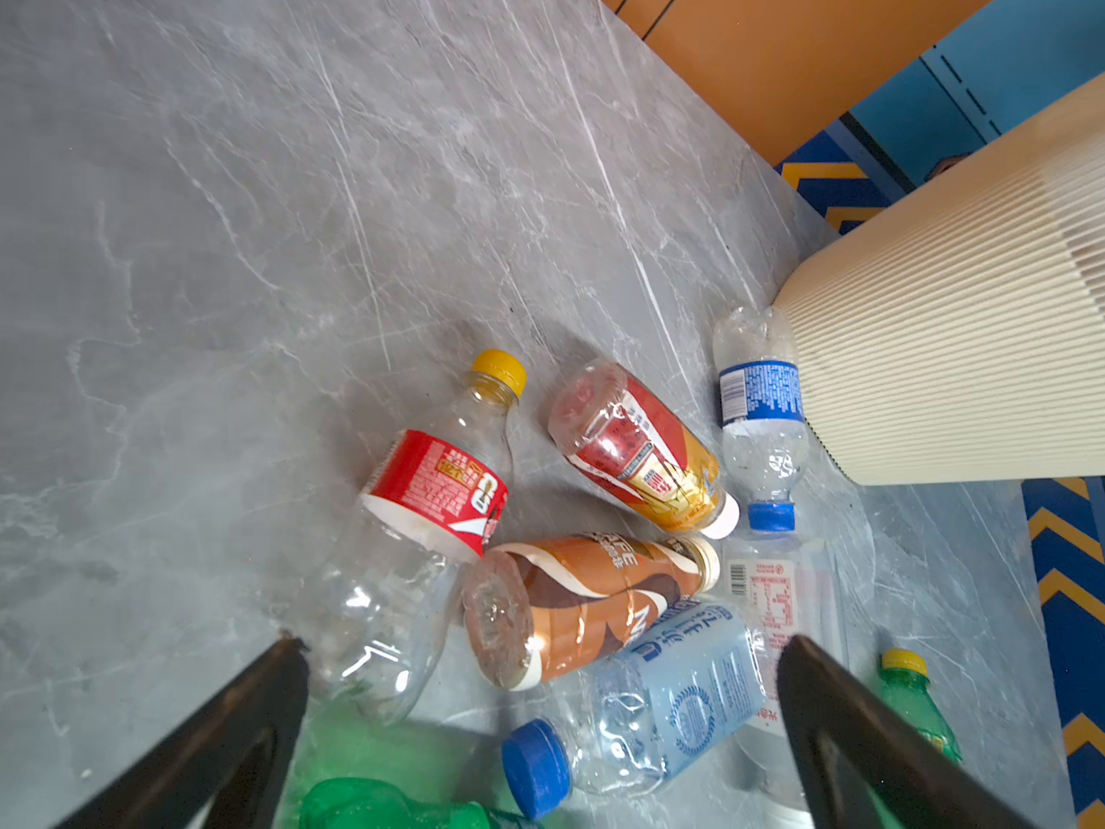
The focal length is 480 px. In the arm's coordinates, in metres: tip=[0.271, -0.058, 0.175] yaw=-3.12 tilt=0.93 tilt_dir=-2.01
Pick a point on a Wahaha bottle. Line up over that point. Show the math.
Wahaha bottle: at (373, 607)
Spot straight below the gripper: (397, 624)
Gap right in the image ≈ -0.009 m
Gap up in the image ≈ 0.006 m
Image right, in the arm's axes = (cos(yaw), sin(yaw)) = (cos(-3.12), sin(-3.12)) = (-1.000, -0.022)
Image up, in the arm's axes = (-sin(yaw), cos(yaw)) = (0.022, -1.000)
Move = gap right · image right + gap up · image up = -0.009 · (-1.000, -0.022) + 0.006 · (0.022, -1.000) = (0.009, -0.006) m
Target = tip + move = (0.271, -0.058) + (0.009, -0.006) = (0.280, -0.064) m
Distance to move = √(0.009² + (-0.006)²) = 0.011 m
Already lined up (within 0.02 m)? 0.011 < 0.02, so yes
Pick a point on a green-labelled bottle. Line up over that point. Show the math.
Green-labelled bottle: at (906, 696)
Spot straight below the gripper: (397, 624)
Gap right in the image ≈ 0.414 m
Gap up in the image ≈ -0.073 m
Image right, in the arm's axes = (cos(yaw), sin(yaw)) = (cos(-3.12), sin(-3.12)) = (-1.000, -0.022)
Image up, in the arm's axes = (-sin(yaw), cos(yaw)) = (0.022, -1.000)
Move = gap right · image right + gap up · image up = 0.414 · (-1.000, -0.022) + (-0.073) · (0.022, -1.000) = (-0.416, 0.064) m
Target = tip + move = (0.271, -0.058) + (-0.416, 0.064) = (-0.145, 0.006) m
Distance to move = √((-0.416)² + 0.064²) = 0.421 m
Already lined up (within 0.02 m)? 0.421 ≥ 0.02, so no
